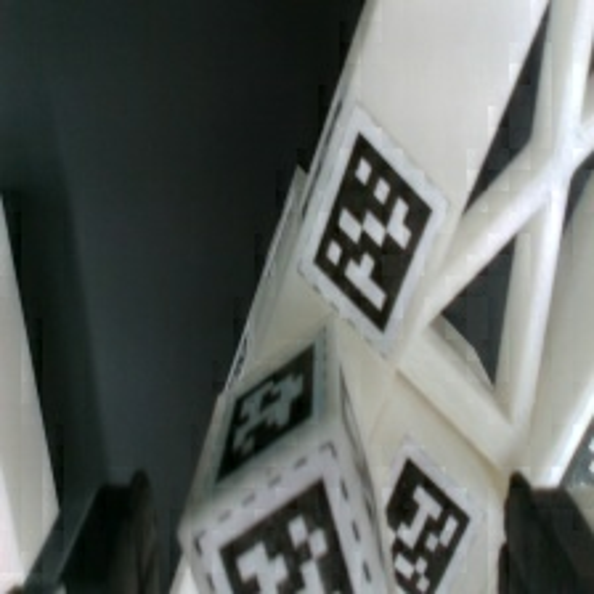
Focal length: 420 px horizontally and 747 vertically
> am i right that the spot at pixel x=462, y=539 is further from camera than the spot at pixel x=17, y=274
No
> For this image, is the spot at pixel x=83, y=186 less than 13 in away from the camera?
Yes
> does the camera sit more than 5.8 in from the spot at pixel x=287, y=189
Yes
> Tell me how far into the scene the spot at pixel x=523, y=128 sits, measured from the camera. (in inches)
7.4 in
> depth from camera for the spot at pixel x=186, y=115
(in inches)
7.5 in
